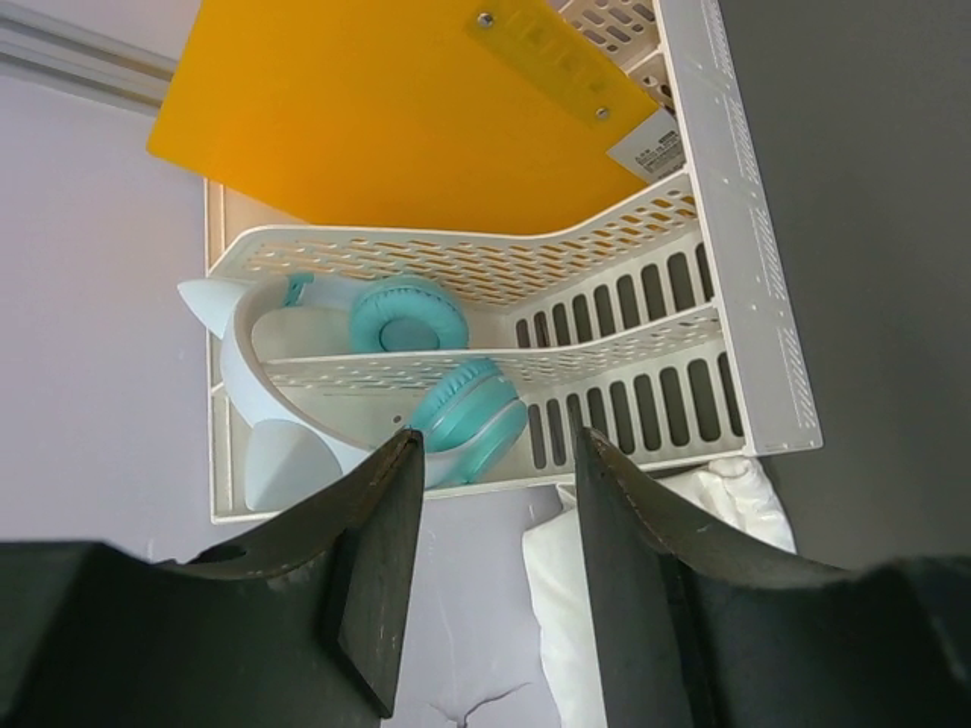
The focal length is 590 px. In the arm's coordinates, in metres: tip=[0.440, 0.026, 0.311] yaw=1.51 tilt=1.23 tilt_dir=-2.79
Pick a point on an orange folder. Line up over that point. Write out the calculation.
Orange folder: pixel (446, 114)
Spot straight below the gripper: (881, 451)
Error right in the picture ≈ -0.144 m
Error up in the picture ≈ 0.196 m
Picture right, in the arm's axes = (cos(yaw), sin(yaw)) = (cos(1.51), sin(1.51)) = (0.061, 0.998)
Picture up, in the arm's axes = (-sin(yaw), cos(yaw)) = (-0.998, 0.061)
Move = error right × picture right + error up × picture up = -0.144 × (0.061, 0.998) + 0.196 × (-0.998, 0.061) = (-0.204, -0.132) m
Goal = tip + move = (0.440, 0.026) + (-0.204, -0.132) = (0.236, -0.106) m
Distance to move = √((-0.204)² + (-0.132)²) = 0.243 m
Lined up already (within 0.02 m)? 0.243 ≥ 0.02, so no
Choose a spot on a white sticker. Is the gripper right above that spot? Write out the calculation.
White sticker: pixel (648, 152)
Spot straight below the gripper: (881, 451)
Error right in the picture ≈ -0.082 m
Error up in the picture ≈ 0.184 m
Picture right, in the arm's axes = (cos(yaw), sin(yaw)) = (cos(1.51), sin(1.51)) = (0.061, 0.998)
Picture up, in the arm's axes = (-sin(yaw), cos(yaw)) = (-0.998, 0.061)
Move = error right × picture right + error up × picture up = -0.082 × (0.061, 0.998) + 0.184 × (-0.998, 0.061) = (-0.189, -0.071) m
Goal = tip + move = (0.440, 0.026) + (-0.189, -0.071) = (0.251, -0.045) m
Distance to move = √((-0.189)² + (-0.071)²) = 0.202 m
Lined up (within 0.02 m)? 0.202 ≥ 0.02, so no
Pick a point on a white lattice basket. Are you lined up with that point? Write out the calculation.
White lattice basket: pixel (653, 375)
Spot straight below the gripper: (881, 451)
Error right in the picture ≈ -0.143 m
Error up in the picture ≈ 0.059 m
Picture right, in the arm's axes = (cos(yaw), sin(yaw)) = (cos(1.51), sin(1.51)) = (0.061, 0.998)
Picture up, in the arm's axes = (-sin(yaw), cos(yaw)) = (-0.998, 0.061)
Move = error right × picture right + error up × picture up = -0.143 × (0.061, 0.998) + 0.059 × (-0.998, 0.061) = (-0.068, -0.139) m
Goal = tip + move = (0.440, 0.026) + (-0.068, -0.139) = (0.372, -0.113) m
Distance to move = √((-0.068)² + (-0.139)²) = 0.155 m
Lined up (within 0.02 m)? 0.155 ≥ 0.02, so no
